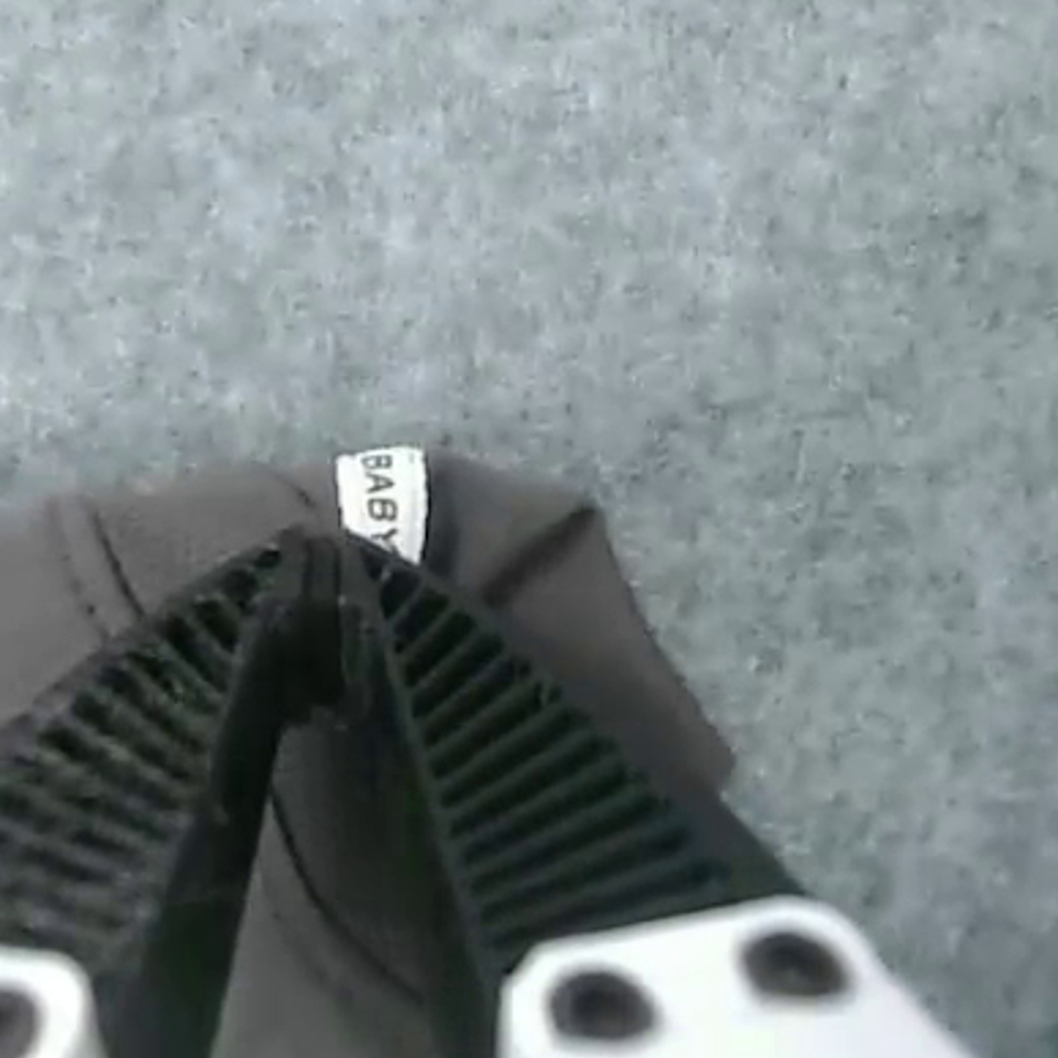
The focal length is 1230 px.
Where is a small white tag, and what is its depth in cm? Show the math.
Pixel: (380, 486)
Opposite edges: (339, 505), (426, 505)
Size in the image = 426 - 339 = 87 px
True size: about 1.0 cm
Distance = focal length * true size / size in the image = 1230 * 1.0 / 87 = 14.1 cm
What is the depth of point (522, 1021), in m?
0.074
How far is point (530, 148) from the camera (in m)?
0.157
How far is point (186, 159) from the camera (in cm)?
15.8
